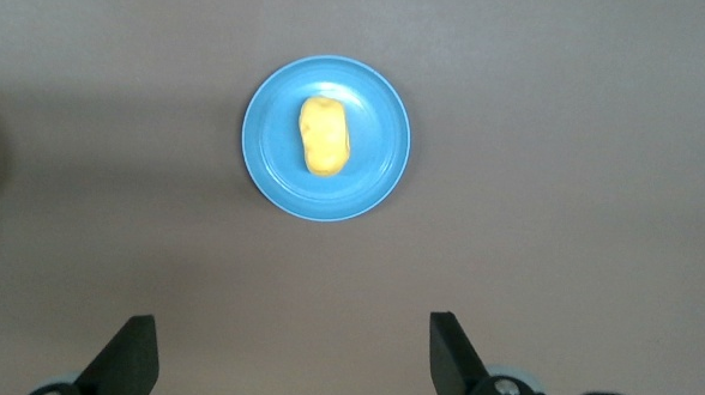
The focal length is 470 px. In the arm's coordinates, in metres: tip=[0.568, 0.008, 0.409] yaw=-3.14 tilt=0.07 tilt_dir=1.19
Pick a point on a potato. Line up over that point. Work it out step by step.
Potato: pixel (324, 135)
Going straight down, the gripper lands at: (318, 149)
Gap right in the picture ≈ 0.006 m
Gap up in the picture ≈ 0.016 m
Picture right, in the arm's axes = (cos(yaw), sin(yaw)) = (cos(-3.14), sin(-3.14)) = (-1.000, -0.002)
Picture up, in the arm's axes = (-sin(yaw), cos(yaw)) = (0.002, -1.000)
Move = gap right × picture right + gap up × picture up = 0.006 × (-1.000, -0.002) + 0.016 × (0.002, -1.000) = (-0.006, -0.016) m
Goal = tip + move = (0.568, 0.008) + (-0.006, -0.016) = (0.562, -0.008) m
Length of the move = √((-0.006)² + (-0.016)²) = 0.017 m
Lined up before the move (within 0.02 m)? 0.017 < 0.02, so yes
